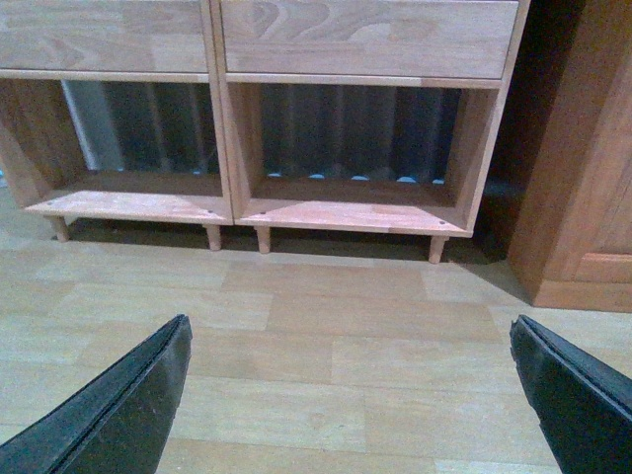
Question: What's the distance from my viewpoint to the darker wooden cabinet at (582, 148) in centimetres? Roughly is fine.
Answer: 73

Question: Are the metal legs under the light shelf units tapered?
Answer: They're tapered, but wooden, not metal.

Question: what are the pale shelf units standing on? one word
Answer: Floor

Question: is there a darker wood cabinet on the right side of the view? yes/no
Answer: Yes, a darker brown wooden cabinet is at the right edge.

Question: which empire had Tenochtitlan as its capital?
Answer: The Aztec Empire

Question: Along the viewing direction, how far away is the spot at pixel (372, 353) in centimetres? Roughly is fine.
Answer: 80

